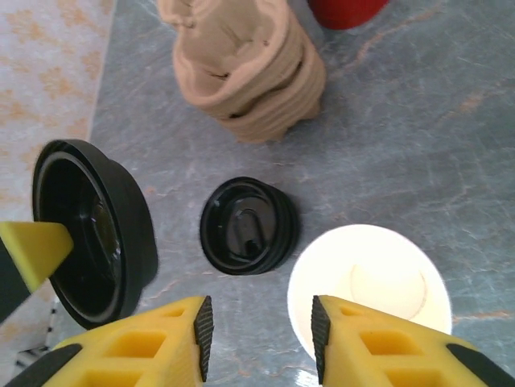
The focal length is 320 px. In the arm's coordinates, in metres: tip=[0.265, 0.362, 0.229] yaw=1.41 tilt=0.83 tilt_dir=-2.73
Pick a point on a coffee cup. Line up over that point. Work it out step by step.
Coffee cup: pixel (368, 282)
Going straight down, the gripper lands at: (386, 277)
Offset right in the image ≈ -0.015 m
Offset up in the image ≈ -0.005 m
Image right, in the arm's axes = (cos(yaw), sin(yaw)) = (cos(1.41), sin(1.41)) = (0.160, 0.987)
Image up, in the arm's axes = (-sin(yaw), cos(yaw)) = (-0.987, 0.160)
Move = offset right × image right + offset up × image up = -0.015 × (0.160, 0.987) + (-0.005) × (-0.987, 0.160) = (0.003, -0.016) m
Goal = tip + move = (0.265, 0.362) + (0.003, -0.016) = (0.268, 0.346) m
Length of the move = √(0.003² + (-0.016)²) = 0.016 m
Lined up before moving (within 0.02 m)? 0.016 < 0.02, so yes
